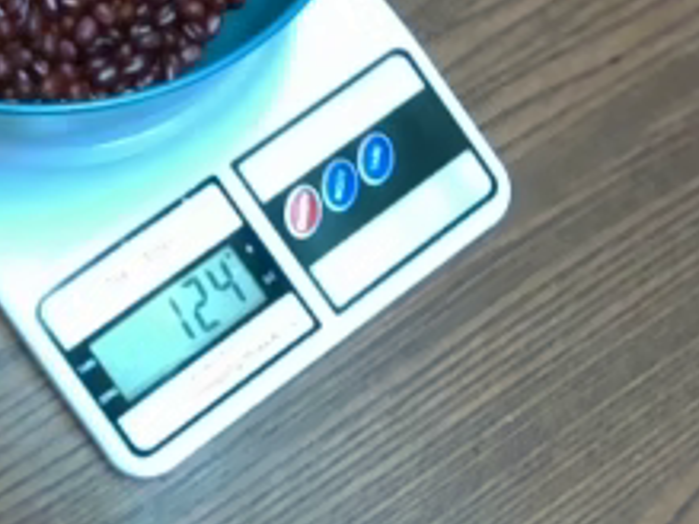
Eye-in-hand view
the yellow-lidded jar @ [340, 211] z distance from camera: not in view
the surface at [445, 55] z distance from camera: 36.0 centimetres
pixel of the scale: [276, 254]
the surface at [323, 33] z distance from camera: 32.5 centimetres
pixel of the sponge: no sponge in this image
